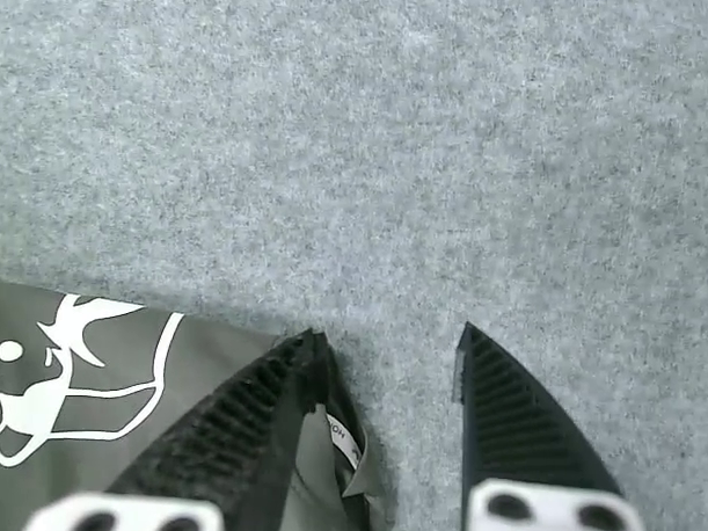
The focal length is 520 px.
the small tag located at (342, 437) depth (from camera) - 23.0 cm.
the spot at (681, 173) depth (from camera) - 23.6 cm.
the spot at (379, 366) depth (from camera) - 25.0 cm.
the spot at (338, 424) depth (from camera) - 23.1 cm.
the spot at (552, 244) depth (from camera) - 24.2 cm.
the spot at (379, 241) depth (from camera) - 24.9 cm.
